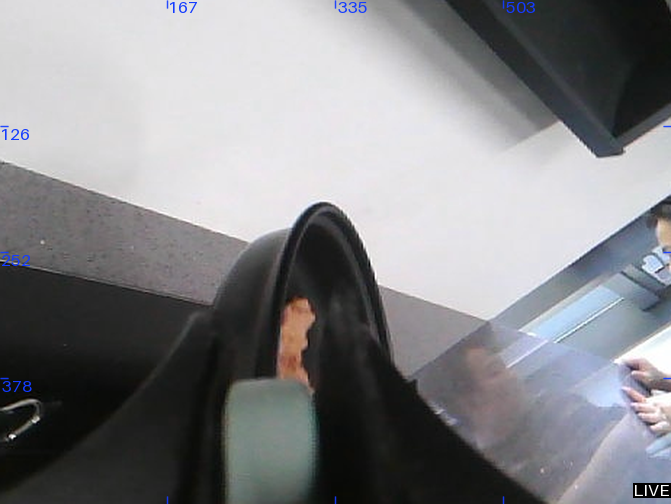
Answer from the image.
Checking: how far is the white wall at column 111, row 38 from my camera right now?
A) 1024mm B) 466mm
B
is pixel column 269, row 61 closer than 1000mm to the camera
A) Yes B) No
A
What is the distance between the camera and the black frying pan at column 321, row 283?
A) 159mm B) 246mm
B
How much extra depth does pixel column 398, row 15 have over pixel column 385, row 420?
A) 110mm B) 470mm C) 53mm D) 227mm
B
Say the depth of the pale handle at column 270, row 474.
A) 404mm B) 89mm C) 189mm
B
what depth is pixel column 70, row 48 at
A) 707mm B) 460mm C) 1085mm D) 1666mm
B
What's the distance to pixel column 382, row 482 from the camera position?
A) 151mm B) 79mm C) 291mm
B
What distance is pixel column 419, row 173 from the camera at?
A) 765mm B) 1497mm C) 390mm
A
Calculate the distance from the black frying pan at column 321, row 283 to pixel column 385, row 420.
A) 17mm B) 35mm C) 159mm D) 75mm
C
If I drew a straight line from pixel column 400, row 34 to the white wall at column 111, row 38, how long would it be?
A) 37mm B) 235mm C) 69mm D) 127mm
B
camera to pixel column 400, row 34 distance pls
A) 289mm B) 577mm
B
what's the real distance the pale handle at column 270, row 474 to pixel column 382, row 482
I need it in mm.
17mm
